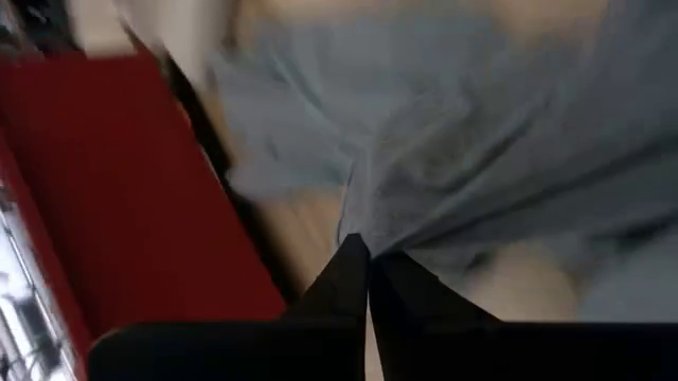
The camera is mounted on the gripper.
Query: What's the depth of pixel (609, 151) in this frame in cm? No need to be exact.
Result: 15
Query: Can you tell how far pixel (523, 295) is from the camera in cm? No need to be exact.
Result: 21
Query: Find the distance between pixel (154, 277) and pixel (119, 180). [cm] No need to be exact.
Result: 13
Query: nearer the camera? pixel (154, 277) or pixel (571, 293)
Result: pixel (571, 293)
Query: Is pixel (119, 180) at less than 60 centimetres from the camera? Reply YES or NO.
Result: YES
Query: What depth would a depth sensor at the camera report for pixel (41, 198) in cm? No need to be exact.
Result: 37
Query: How far from the camera would you say pixel (164, 35) is in cm? No need to be exact.
Result: 41
